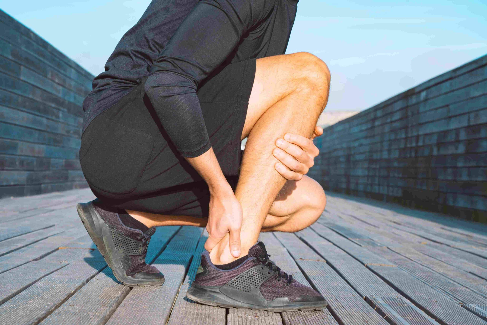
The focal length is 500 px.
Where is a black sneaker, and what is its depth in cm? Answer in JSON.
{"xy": [252, 285], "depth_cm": 106.2}
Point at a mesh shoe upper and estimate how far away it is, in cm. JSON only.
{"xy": [254, 276], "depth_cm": 106.9}
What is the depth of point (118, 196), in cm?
112.7
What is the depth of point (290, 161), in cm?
110.6
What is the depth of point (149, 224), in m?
1.281
